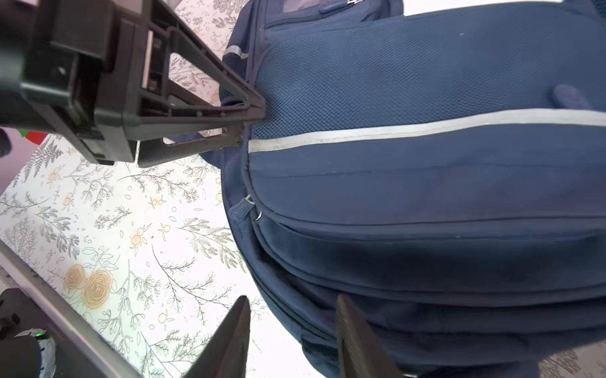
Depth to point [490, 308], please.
Relative to the camera, point [490, 308] sits at a depth of 12.7 cm.
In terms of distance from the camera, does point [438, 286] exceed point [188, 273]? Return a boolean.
False
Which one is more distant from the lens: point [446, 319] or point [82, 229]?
Of point [446, 319] and point [82, 229], the more remote from the camera is point [82, 229].
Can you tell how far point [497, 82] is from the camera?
The distance from the camera to point [497, 82] is 14.3 cm.
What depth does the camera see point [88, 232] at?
The distance between the lens and point [88, 232] is 28.1 cm.
